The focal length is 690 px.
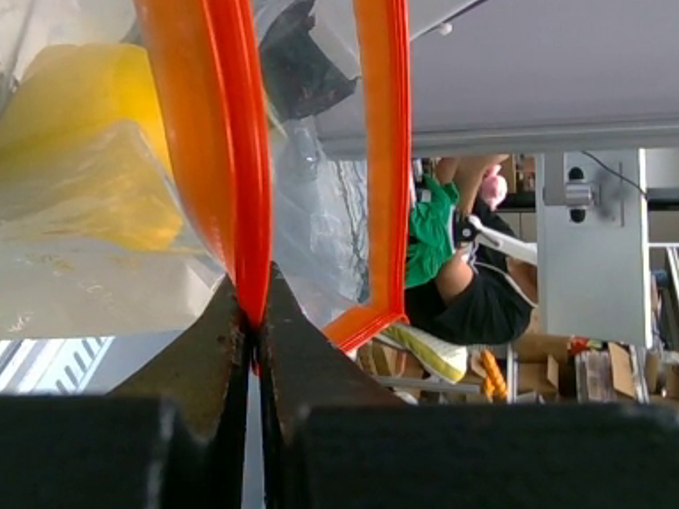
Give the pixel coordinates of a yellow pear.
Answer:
[78,140]

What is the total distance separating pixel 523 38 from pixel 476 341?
1.239 m

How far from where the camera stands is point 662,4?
28.70 inches

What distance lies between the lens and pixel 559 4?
74.5 cm

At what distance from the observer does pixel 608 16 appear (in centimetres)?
74.6

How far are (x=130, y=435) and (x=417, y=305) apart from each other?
1.829m

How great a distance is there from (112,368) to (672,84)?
66.8cm

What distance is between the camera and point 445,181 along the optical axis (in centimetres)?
159.3

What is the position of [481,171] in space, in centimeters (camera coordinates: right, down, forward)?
(31.2, -18.8, 157.7)

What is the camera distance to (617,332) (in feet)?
3.713

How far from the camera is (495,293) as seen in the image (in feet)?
6.267

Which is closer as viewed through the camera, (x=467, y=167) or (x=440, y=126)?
(x=440, y=126)

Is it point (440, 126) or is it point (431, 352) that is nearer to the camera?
point (440, 126)

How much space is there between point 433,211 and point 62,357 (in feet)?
3.879

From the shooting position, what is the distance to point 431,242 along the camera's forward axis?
5.058 ft

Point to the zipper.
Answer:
(185, 27)

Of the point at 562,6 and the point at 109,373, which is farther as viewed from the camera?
the point at 562,6

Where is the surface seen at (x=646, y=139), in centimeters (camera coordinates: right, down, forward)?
(34.7, -13.3, 82.1)

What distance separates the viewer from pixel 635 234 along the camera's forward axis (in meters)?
1.087
